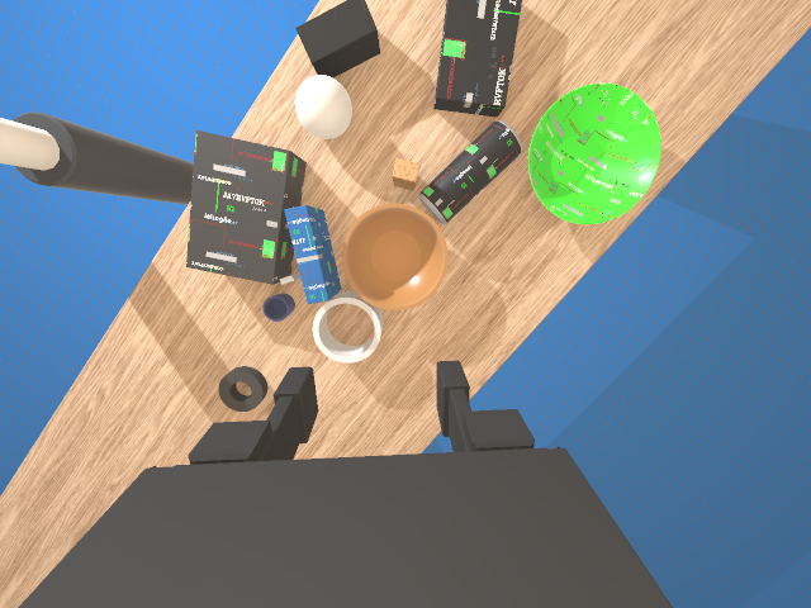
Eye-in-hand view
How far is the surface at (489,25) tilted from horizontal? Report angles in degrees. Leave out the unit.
0
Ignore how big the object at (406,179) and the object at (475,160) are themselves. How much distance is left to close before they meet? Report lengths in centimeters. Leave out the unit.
0.8
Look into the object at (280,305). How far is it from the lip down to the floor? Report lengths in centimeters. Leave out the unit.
2.6
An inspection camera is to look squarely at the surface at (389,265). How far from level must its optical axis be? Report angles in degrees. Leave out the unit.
90
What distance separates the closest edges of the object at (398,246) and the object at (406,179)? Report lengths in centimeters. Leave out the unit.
2.5
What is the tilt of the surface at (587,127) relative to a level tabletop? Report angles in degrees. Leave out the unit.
38
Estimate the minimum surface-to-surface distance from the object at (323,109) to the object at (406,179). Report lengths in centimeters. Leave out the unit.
7.7
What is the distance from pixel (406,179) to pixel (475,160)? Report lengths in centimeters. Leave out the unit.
9.2
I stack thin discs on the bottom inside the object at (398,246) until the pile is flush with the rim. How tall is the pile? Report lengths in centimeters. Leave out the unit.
4.8
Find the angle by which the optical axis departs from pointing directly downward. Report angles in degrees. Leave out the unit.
12
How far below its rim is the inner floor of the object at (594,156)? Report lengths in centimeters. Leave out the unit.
4.1
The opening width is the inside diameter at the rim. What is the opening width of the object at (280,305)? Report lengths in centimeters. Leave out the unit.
3.1
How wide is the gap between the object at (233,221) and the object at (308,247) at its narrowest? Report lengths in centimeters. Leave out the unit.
0.8
